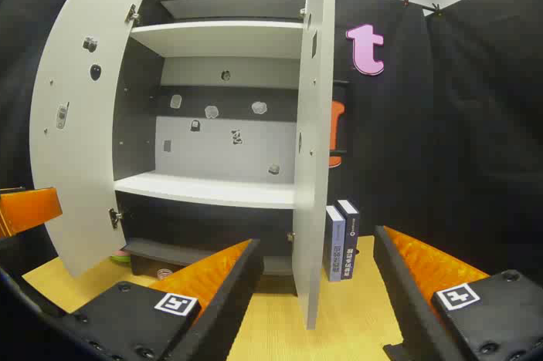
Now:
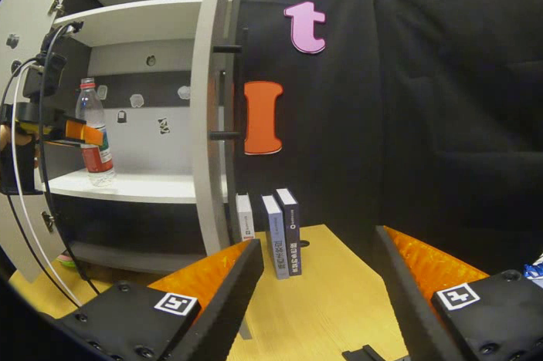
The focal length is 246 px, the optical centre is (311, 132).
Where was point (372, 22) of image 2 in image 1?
[427, 46]
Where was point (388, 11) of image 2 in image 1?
[441, 34]
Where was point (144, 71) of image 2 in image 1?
[218, 84]
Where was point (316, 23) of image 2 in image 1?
[375, 46]
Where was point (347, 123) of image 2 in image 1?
[403, 142]
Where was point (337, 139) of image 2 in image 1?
[393, 156]
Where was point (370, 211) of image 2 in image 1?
[420, 223]
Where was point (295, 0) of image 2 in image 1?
[355, 22]
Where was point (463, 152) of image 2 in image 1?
[507, 171]
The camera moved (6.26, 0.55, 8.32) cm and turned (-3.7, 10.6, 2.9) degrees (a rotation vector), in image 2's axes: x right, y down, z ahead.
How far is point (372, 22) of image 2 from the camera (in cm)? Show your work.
Same point in image 1: (427, 46)
Lens distortion: too large to triangulate
Estimated depth ≈ 112.3 cm
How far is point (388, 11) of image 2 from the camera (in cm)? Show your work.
Same point in image 1: (441, 34)
Lens distortion: too large to triangulate
Estimated depth ≈ 111.3 cm
